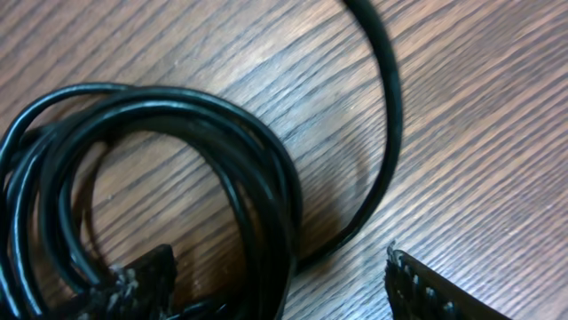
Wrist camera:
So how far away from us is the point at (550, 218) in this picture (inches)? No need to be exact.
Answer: Roughly 5 inches
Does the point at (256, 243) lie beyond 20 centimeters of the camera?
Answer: No
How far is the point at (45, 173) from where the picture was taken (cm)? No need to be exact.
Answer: Roughly 11 centimeters
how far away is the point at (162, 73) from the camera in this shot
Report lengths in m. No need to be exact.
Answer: Roughly 0.12 meters
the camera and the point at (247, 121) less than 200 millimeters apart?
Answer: Yes
